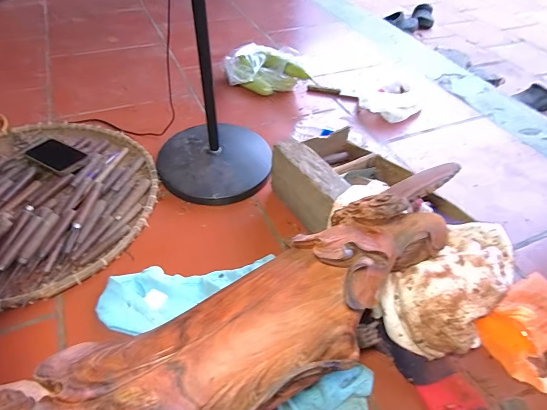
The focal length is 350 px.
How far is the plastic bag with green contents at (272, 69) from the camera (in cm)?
110.8
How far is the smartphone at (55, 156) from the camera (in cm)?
81.6
